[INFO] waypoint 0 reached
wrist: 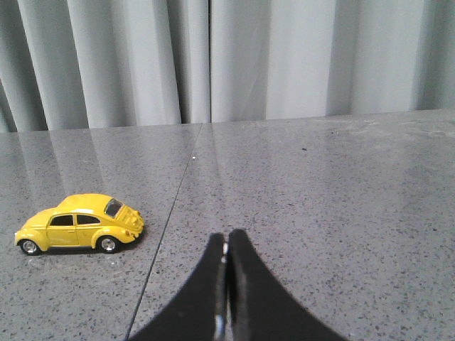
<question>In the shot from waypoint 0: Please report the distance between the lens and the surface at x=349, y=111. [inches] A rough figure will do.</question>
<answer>approx. 28 in</answer>
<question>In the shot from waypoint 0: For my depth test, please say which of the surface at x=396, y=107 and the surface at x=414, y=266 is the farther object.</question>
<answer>the surface at x=396, y=107</answer>
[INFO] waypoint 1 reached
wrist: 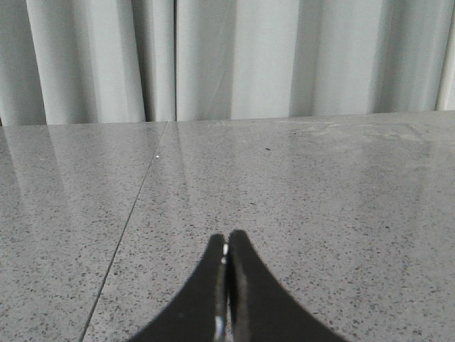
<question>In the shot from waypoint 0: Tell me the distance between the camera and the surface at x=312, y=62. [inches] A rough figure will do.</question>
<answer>approx. 26 in</answer>
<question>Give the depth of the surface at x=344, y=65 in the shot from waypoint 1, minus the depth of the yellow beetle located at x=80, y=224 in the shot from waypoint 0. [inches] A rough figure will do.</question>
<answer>16 in</answer>
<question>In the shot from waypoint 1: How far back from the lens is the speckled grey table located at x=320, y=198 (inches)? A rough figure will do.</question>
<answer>approx. 15 in</answer>
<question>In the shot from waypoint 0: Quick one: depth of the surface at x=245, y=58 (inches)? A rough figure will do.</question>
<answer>approx. 27 in</answer>
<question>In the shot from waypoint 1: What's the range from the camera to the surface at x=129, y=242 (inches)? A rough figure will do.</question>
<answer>approx. 12 in</answer>
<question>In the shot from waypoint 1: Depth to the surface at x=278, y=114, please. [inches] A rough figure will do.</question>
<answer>approx. 28 in</answer>
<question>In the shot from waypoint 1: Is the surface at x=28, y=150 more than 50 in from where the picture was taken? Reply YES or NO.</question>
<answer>NO</answer>
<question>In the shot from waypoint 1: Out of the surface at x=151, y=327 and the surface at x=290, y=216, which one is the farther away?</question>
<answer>the surface at x=290, y=216</answer>
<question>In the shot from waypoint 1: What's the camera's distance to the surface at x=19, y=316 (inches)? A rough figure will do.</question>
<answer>approx. 9 in</answer>
